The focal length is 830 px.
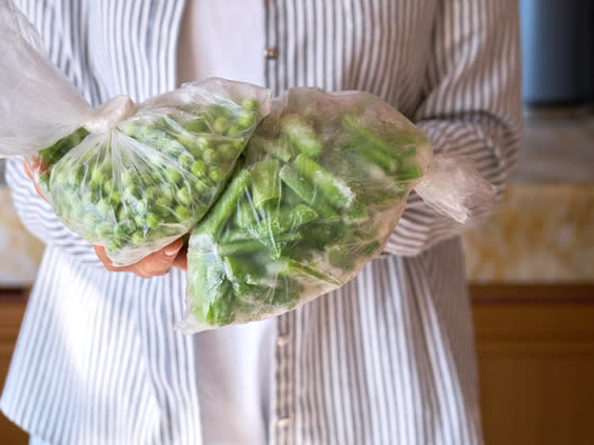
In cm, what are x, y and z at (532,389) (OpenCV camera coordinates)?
(37, 27, 133)

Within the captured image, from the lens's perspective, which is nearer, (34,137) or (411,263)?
(34,137)

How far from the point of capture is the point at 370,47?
0.71m

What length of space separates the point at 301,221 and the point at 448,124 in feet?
0.89

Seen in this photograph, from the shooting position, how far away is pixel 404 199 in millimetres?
572

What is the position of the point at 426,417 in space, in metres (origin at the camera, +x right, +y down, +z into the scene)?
(0.12, 0.18, 0.76)

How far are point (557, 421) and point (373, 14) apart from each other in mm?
878

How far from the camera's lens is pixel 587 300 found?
50.9 inches

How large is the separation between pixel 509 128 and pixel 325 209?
331 mm

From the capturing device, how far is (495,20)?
76 cm

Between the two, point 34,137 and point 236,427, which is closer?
point 34,137

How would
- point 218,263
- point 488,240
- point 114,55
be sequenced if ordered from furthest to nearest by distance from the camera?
point 488,240 → point 114,55 → point 218,263

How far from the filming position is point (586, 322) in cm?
129

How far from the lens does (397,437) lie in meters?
0.75

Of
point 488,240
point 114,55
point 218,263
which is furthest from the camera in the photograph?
point 488,240

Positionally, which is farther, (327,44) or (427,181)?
(327,44)

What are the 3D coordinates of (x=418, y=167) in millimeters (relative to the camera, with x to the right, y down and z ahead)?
(82, -37, 566)

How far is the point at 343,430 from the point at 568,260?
0.65 metres

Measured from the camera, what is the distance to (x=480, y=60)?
76cm

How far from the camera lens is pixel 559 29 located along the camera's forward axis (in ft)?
5.60

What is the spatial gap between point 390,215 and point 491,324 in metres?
0.80

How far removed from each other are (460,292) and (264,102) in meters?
0.36

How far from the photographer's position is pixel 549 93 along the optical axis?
1.76 meters
